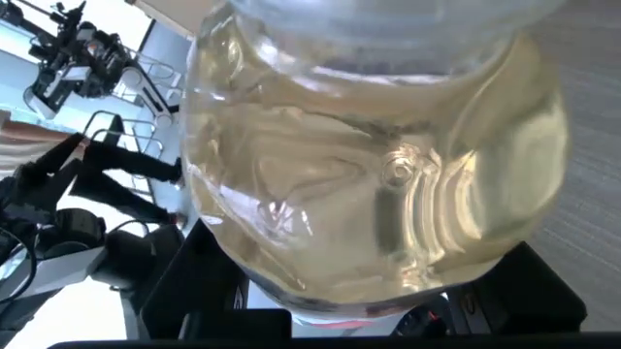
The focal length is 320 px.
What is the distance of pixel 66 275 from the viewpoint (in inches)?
16.73

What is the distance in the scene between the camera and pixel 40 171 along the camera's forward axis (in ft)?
1.410

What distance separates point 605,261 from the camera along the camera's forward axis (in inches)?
9.97

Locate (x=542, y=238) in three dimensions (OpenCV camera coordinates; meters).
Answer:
(0.212, 0.059, 0.286)

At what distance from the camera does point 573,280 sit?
10.34 inches

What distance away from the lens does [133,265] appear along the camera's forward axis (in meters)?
0.483

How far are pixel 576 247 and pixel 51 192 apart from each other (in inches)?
22.98

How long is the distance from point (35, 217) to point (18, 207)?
0.021 m

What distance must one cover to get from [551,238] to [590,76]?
0.163m

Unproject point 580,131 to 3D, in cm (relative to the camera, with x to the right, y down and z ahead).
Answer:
(25.2, -4.0, 29.2)

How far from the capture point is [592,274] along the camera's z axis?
0.256 m

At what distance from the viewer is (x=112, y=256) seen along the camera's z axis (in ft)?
1.527

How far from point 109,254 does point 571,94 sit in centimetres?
60.5

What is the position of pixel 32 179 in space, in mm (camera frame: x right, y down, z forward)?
(-361, 7, 409)

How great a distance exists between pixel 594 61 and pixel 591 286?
0.212 m

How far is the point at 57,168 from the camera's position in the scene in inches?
17.78

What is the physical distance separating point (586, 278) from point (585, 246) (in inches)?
1.02

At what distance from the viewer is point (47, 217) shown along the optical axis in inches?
15.44
